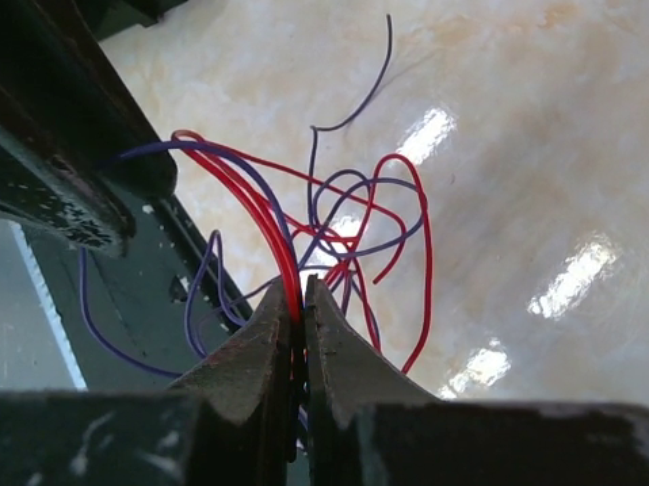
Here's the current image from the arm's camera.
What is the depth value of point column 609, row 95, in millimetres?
approx. 213 millimetres
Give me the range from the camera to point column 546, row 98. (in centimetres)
approx. 22.6 centimetres
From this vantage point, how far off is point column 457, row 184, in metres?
approx. 0.243 metres
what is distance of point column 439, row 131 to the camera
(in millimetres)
approx. 251 millimetres
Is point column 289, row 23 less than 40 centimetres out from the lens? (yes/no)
yes
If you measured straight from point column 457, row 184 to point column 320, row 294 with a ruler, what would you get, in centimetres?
approx. 13.6 centimetres
